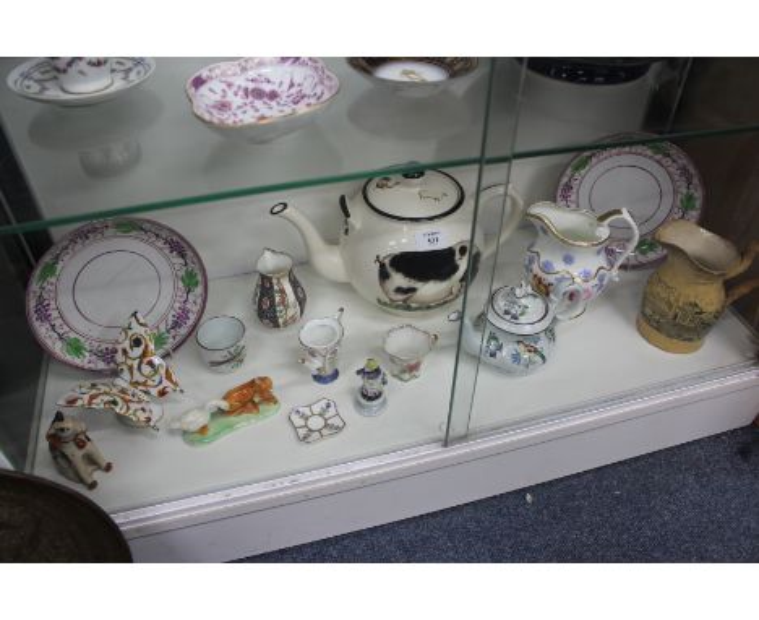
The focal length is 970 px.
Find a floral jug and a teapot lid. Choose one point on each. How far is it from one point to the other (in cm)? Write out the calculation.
Floral jug: at (574, 250), depth ≈ 123.2 cm
Teapot lid: at (414, 195), depth ≈ 118.4 cm
Gap in the image plane ≈ 21.5 cm
Depth gap = 123.2 - 118.4 = 4.8 cm
Straight-line distance = √(gap in the image plane² + depth gap²) = √(21.5² + 4.8²) = 22.0 cm
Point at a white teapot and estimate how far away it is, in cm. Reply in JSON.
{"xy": [404, 239], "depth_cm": 118.6}
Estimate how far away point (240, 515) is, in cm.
119.2
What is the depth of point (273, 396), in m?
1.245
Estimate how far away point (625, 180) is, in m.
1.368
